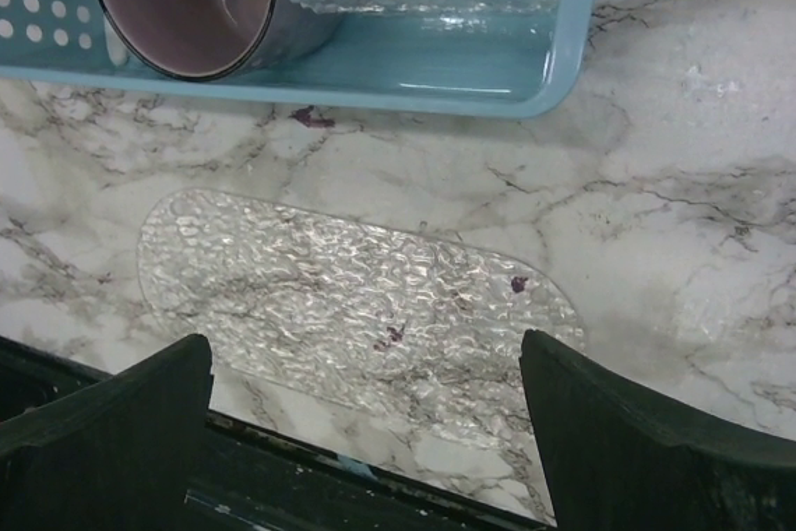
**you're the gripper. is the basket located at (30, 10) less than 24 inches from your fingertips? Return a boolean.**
True

